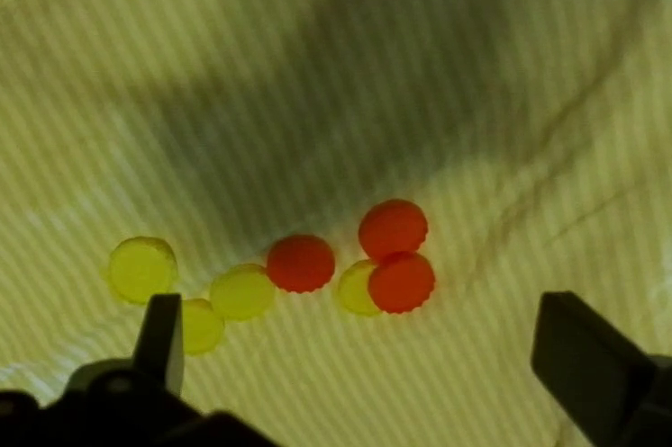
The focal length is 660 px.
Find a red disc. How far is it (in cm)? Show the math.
Position in the image: (402, 284)
Edges: (373, 300), (431, 268)
Size in pixels = sqrt((431 - 373)^2 + (300 - 268)^2) = 66 px
True size: about 3.1 cm
Distance from the camera = focal length * true size / size in pixels = 660 * 3.1 / 66 = 31.0 cm
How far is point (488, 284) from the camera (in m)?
0.311
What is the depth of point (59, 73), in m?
0.268
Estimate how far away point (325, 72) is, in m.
0.268
